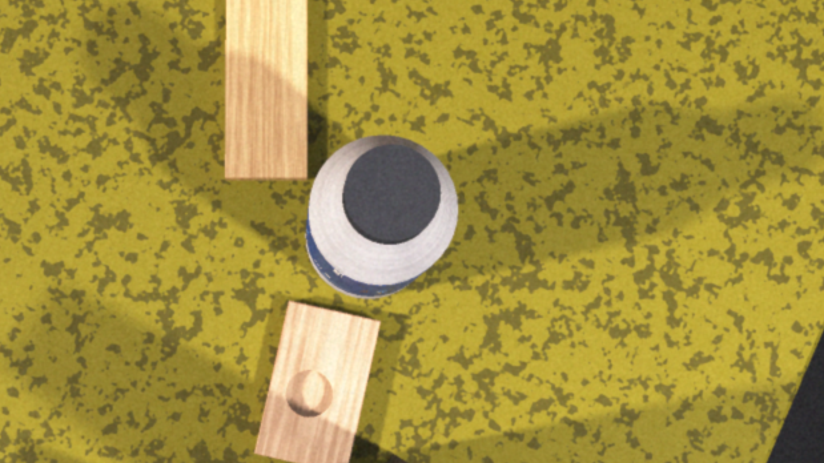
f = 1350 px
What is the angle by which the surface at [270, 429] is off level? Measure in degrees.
0°
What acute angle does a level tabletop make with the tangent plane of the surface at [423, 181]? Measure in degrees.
0°
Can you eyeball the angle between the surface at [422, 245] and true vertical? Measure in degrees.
25°
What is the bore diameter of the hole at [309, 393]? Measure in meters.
0.02 metres
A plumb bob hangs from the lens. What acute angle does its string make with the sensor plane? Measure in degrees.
82°
